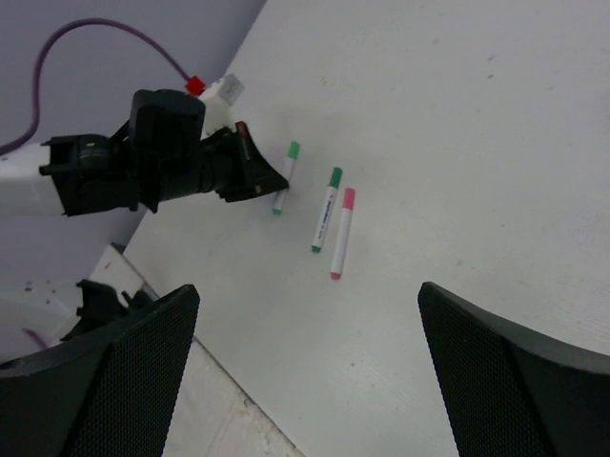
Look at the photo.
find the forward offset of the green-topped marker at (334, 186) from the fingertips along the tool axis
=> approximately 299 millimeters
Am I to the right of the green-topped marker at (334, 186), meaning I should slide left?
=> no
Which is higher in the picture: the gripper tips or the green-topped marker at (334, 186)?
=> the green-topped marker at (334, 186)
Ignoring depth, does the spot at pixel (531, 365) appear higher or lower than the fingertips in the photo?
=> lower
